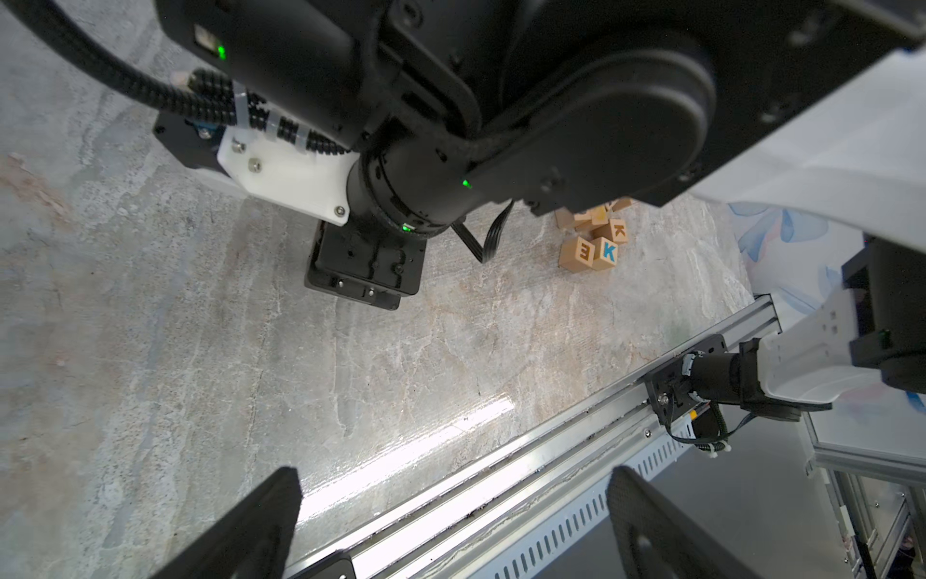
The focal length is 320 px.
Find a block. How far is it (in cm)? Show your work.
Position in the image: (577, 250)
Endpoints: (574, 272), (579, 237)
Apparent span = √((579 − 574)² + (272 − 237)²) = 35 px
Real span ≈ 4.2 cm
Distance from the camera = focal length × real span / apparent span = 320 × 4.2 / 35 = 38.4 cm
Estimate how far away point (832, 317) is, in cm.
26.1
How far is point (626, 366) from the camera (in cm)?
44.7
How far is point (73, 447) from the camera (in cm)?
21.7
